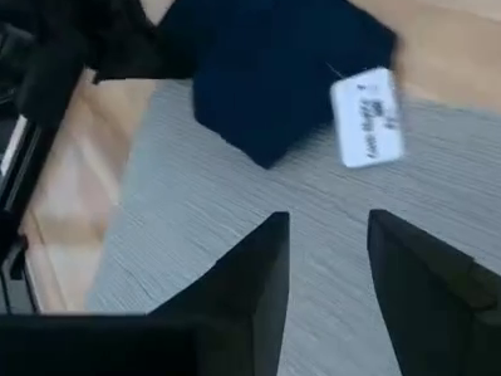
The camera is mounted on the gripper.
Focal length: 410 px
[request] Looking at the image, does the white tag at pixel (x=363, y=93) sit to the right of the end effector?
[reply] yes
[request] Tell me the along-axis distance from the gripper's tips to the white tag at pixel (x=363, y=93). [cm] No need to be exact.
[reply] Approximately 14 cm.
